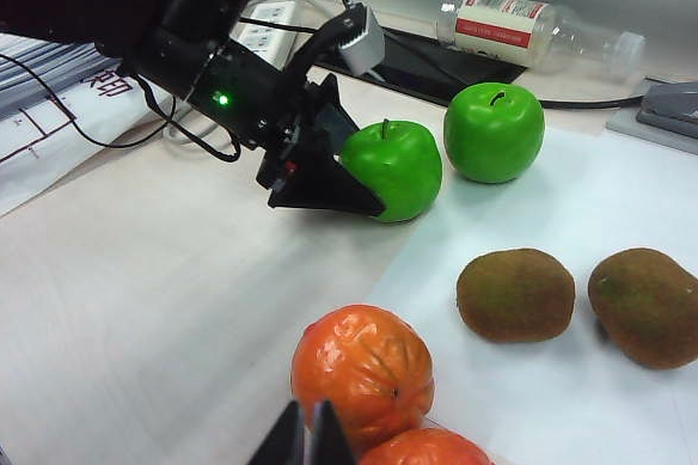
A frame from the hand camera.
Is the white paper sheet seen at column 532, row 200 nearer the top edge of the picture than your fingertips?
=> yes
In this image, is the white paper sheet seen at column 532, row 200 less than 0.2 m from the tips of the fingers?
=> no
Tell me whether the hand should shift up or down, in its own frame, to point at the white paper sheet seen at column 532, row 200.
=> down
